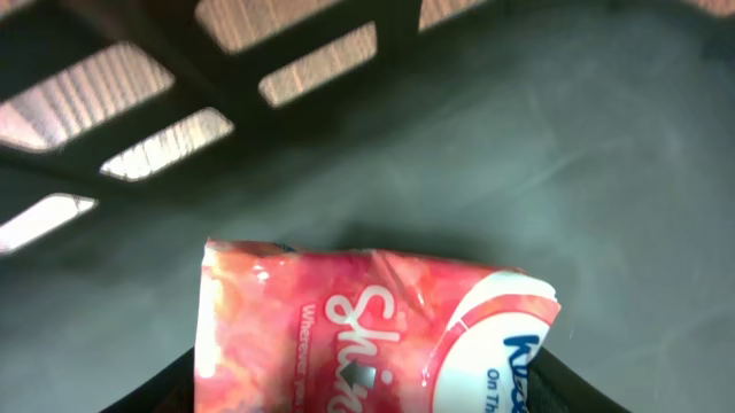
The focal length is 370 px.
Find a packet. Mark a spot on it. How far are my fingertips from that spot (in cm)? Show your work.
Where the fingertips would meet: pixel (364, 339), depth: about 9.5 cm
Packet: pixel (373, 330), depth: about 6.8 cm
Forward = object depth - fingertip depth = 6.8 - 9.5 = -2.7 cm
Right of the fingertips: about 0.2 cm
Down from the fingertips: about -1.1 cm
Straight-line distance = sqrt(forward^2 + right^2 + down^2) = sqrt((-2.7)^2 + 0.2^2 + (-1.1)^2) = 2.9 cm
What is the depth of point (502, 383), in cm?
6.9
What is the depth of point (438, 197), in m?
0.10
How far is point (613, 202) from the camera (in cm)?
9.9
